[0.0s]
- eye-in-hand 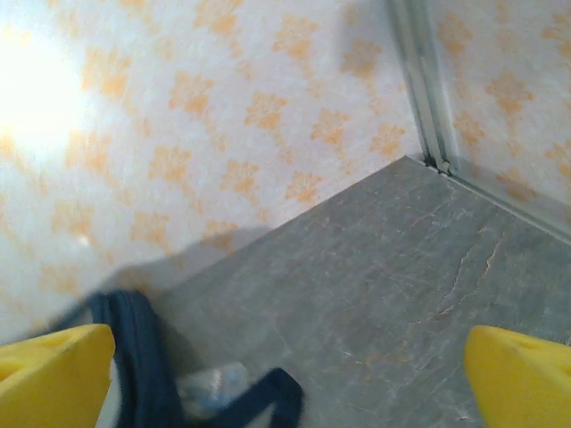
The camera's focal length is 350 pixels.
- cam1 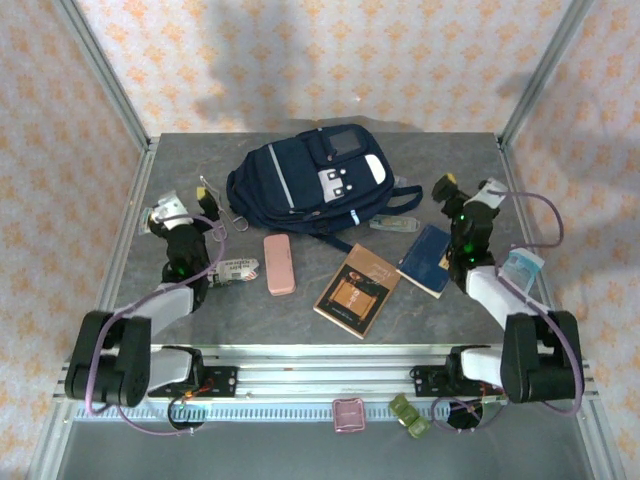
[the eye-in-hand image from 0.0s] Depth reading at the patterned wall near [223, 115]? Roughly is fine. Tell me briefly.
The depth is 44 centimeters.
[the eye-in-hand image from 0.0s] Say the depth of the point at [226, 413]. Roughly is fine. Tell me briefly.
Estimated at 30 centimeters.
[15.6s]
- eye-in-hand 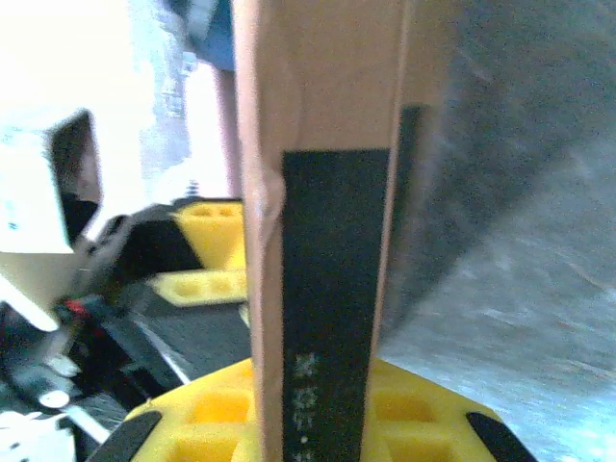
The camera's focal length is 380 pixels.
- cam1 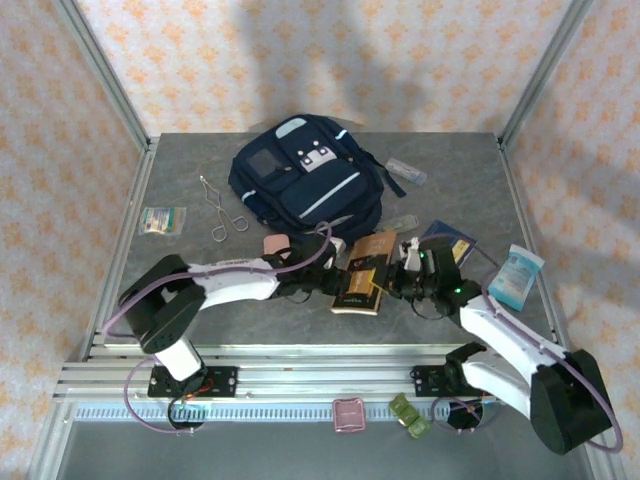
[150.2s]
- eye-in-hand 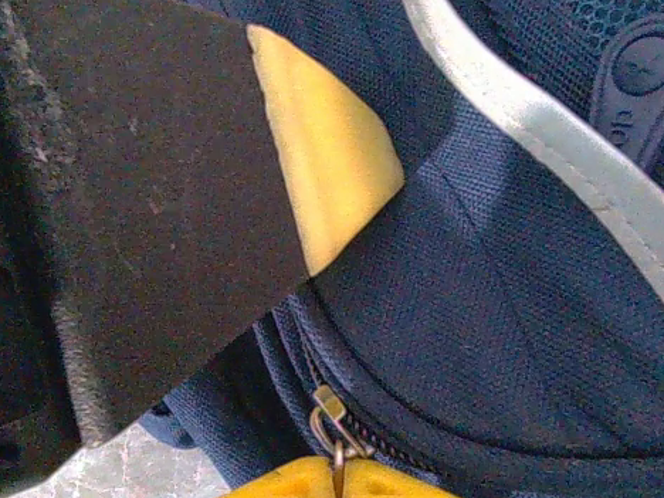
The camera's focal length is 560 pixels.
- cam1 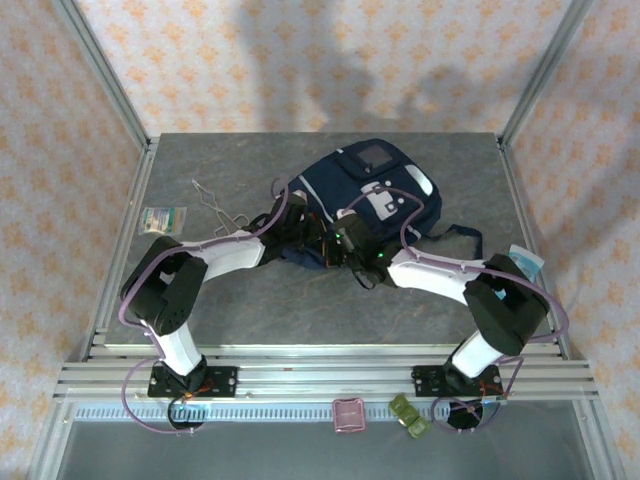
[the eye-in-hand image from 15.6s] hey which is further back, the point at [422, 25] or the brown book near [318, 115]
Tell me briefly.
I think the point at [422, 25].
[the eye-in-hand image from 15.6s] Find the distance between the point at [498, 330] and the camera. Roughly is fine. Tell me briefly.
The depth is 15 centimeters.
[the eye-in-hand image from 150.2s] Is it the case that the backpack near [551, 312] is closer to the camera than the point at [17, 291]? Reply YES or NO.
NO
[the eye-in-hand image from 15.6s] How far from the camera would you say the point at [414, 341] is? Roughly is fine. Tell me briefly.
It's roughly 19 centimeters from the lens.
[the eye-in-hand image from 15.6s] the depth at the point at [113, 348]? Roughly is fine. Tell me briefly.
Approximately 14 centimeters.
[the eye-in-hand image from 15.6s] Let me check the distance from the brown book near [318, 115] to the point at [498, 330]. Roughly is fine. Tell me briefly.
Roughly 15 centimeters in a straight line.
